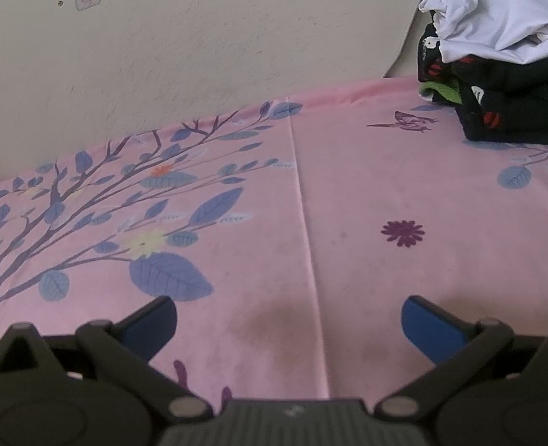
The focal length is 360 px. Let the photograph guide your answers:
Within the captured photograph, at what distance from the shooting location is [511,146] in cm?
25.3

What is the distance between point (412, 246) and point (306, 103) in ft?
0.942

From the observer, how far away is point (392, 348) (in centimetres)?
13.5

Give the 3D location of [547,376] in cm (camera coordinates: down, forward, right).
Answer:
(3.4, 5.7, 5.9)

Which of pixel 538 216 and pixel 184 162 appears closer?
pixel 538 216

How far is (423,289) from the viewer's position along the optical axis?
0.512 feet

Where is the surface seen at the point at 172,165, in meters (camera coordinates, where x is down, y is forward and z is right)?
(-0.056, 0.343, -0.100)

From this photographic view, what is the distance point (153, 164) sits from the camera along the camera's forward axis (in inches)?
13.98

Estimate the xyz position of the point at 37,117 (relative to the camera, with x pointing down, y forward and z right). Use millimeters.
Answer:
(-145, 410, -334)

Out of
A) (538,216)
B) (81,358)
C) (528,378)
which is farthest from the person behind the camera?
(538,216)

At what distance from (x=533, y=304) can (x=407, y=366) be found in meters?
0.070

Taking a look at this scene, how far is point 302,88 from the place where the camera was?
43.6 cm

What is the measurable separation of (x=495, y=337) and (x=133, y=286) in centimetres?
18.4

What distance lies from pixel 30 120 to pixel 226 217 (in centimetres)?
38.7

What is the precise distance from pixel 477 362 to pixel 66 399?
90 millimetres

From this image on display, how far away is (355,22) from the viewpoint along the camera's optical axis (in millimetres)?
393

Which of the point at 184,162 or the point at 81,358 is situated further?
the point at 184,162

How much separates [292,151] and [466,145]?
0.488 feet

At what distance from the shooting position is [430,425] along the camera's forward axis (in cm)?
5.6

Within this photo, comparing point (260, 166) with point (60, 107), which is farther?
point (60, 107)

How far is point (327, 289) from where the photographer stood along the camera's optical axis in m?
0.169

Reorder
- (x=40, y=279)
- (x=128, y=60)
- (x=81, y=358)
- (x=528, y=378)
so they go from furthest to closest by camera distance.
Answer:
1. (x=128, y=60)
2. (x=40, y=279)
3. (x=81, y=358)
4. (x=528, y=378)

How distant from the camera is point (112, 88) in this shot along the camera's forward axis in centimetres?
40.8
